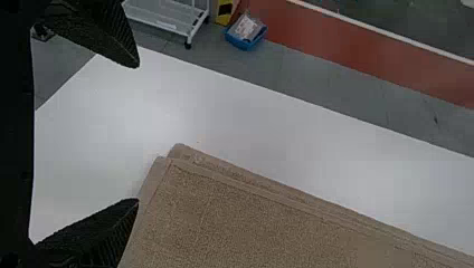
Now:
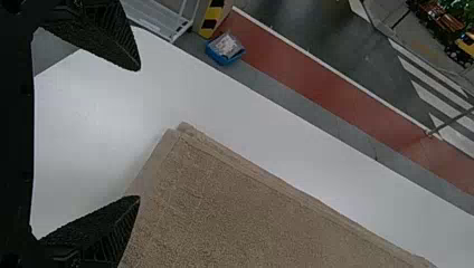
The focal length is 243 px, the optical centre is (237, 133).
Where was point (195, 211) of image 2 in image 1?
[192, 250]
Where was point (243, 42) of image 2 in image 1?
[263, 20]
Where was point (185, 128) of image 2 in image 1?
[179, 151]
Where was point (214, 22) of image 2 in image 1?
[230, 6]
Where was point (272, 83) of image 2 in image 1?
[301, 57]
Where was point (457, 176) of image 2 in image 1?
out of view
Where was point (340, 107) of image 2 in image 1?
[384, 68]
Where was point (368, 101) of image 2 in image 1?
[418, 54]
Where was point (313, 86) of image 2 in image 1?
[349, 51]
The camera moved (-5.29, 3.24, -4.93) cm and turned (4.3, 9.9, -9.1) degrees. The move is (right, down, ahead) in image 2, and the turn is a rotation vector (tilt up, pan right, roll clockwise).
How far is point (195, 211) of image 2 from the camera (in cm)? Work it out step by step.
Match in image 1: (192, 250)
Lens distortion: small
Corrected for the turn = (192, 250) rotated by (-4.3, -9.9, 9.1) degrees = (122, 268)
Disparity in x = 122 - 195 = -73 px
Pixels from centre = 122 - 237 = -115 px
Depth = (focal length · move right - pixels from centre · move ahead) / disparity = (243 · (-5.29) - (-115) · (-4.93)) / (-73) = (-1285.47 - 566.95) / (-73) = -1852.42 / (-73) = 25.4 cm
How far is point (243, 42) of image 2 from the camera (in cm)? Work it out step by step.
Match in image 1: (263, 20)
Lens distortion: small
Corrected for the turn = (263, 20) rotated by (-4.3, -9.9, 9.1) degrees = (236, 44)
Disparity in x = 236 - 243 = -7 px, too small to triangulate
Depth by eye ≈ 230.0 cm
